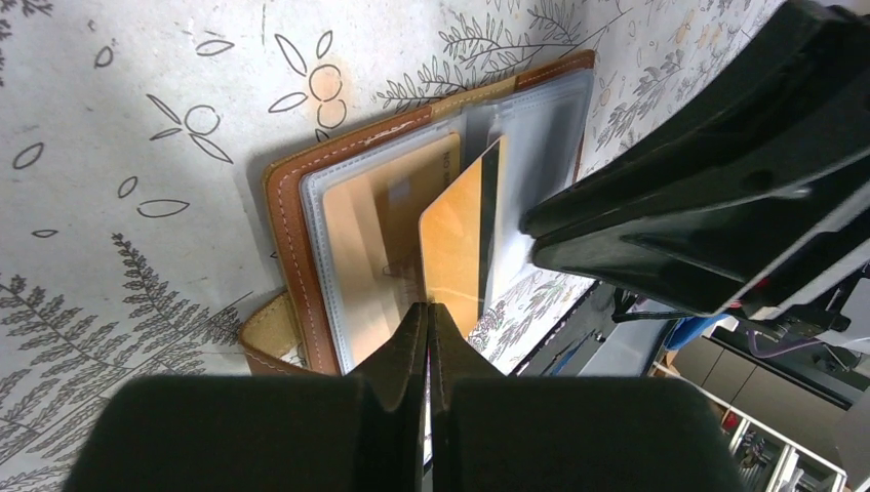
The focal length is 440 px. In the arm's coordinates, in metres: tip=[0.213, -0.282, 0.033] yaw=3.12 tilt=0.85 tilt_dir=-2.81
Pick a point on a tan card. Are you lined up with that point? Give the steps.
Tan card: at (376, 204)
Going straight down, the gripper lands at: (400, 286)
Offset right in the picture ≈ -0.009 m
Offset up in the picture ≈ 0.038 m
Picture right, in the arm's axes = (cos(yaw), sin(yaw)) = (cos(3.12), sin(3.12)) = (-1.000, 0.022)
Picture up, in the arm's axes = (-sin(yaw), cos(yaw)) = (-0.022, -1.000)
Move = offset right × picture right + offset up × picture up = -0.009 × (-1.000, 0.022) + 0.038 × (-0.022, -1.000) = (0.008, -0.038) m
Target = tip + move = (0.213, -0.282) + (0.008, -0.038) = (0.221, -0.320) m
Length of the move = √(0.008² + (-0.038)²) = 0.039 m
Lined up (within 0.02 m)? 0.039 ≥ 0.02, so no
